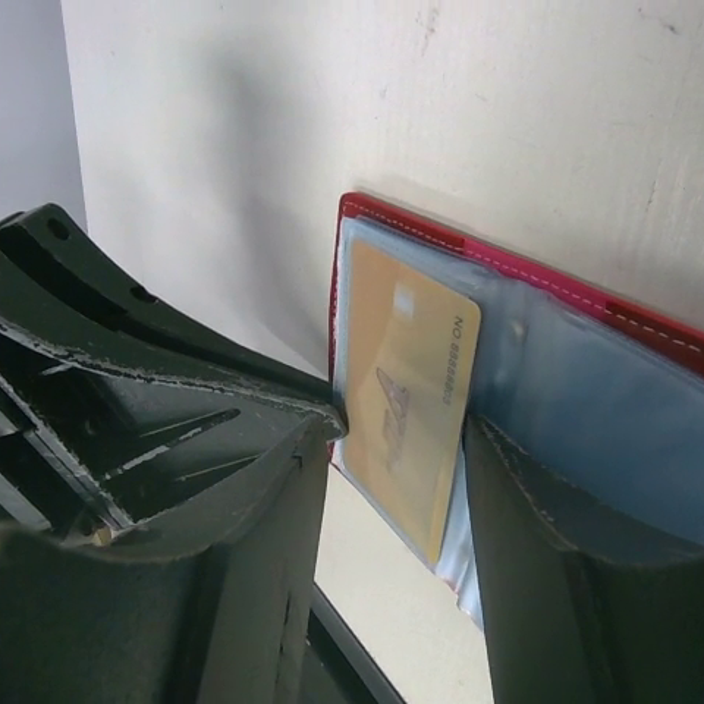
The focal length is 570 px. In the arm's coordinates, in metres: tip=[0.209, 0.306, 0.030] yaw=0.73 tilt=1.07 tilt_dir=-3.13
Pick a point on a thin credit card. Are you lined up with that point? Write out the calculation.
Thin credit card: pixel (411, 326)
Going straight down, the gripper lands at: (432, 417)
Offset right in the image ≈ -0.008 m
Offset up in the image ≈ 0.024 m
Image right, in the arm's axes = (cos(yaw), sin(yaw)) = (cos(0.73), sin(0.73)) = (0.745, 0.667)
Image up, in the arm's axes = (-sin(yaw), cos(yaw)) = (-0.667, 0.745)
Move = offset right * image right + offset up * image up = -0.008 * (0.745, 0.667) + 0.024 * (-0.667, 0.745) = (-0.022, 0.013) m
New position = tip + move = (0.209, 0.306) + (-0.022, 0.013) = (0.187, 0.319) m
Length of the move = sqrt((-0.022)^2 + 0.013^2) = 0.026 m
Lined up (within 0.02 m)? 0.026 >= 0.02, so no
